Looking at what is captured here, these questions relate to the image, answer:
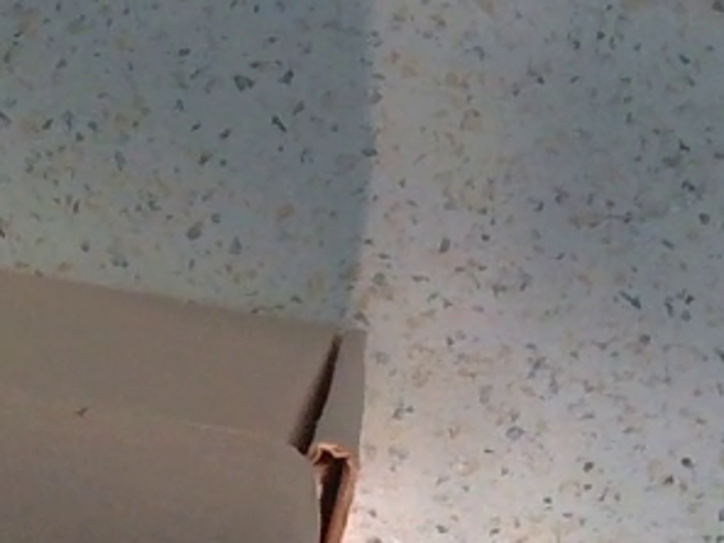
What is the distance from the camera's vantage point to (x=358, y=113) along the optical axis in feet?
0.703

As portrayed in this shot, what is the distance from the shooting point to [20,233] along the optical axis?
0.217m

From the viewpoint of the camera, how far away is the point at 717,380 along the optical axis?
8.45 inches

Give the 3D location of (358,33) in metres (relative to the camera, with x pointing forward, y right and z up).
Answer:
(0.214, -0.001, 0.051)

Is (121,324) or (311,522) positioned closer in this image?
(311,522)

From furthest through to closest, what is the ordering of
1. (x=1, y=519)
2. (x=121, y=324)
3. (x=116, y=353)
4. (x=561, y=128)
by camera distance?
(x=561, y=128), (x=121, y=324), (x=116, y=353), (x=1, y=519)

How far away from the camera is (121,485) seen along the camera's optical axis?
10.2 centimetres

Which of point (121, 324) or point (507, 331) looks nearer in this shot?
point (121, 324)

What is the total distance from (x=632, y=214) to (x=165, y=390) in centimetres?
12.1

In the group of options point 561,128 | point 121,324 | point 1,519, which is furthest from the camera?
point 561,128

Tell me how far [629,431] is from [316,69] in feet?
0.346

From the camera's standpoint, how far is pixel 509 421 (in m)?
0.216

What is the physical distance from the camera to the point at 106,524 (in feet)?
0.313

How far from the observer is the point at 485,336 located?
8.48 inches

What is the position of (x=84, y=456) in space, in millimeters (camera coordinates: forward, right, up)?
(107, -32, -21)

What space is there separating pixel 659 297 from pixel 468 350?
0.139 feet

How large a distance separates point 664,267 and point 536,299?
0.028 metres

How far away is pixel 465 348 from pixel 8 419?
0.403 feet

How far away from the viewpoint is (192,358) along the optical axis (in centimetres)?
15.8

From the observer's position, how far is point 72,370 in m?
0.137

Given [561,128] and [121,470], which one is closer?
[121,470]

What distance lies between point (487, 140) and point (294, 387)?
0.288 ft

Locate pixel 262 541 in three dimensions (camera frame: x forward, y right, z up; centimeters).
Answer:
(9.7, -1.0, -2.8)
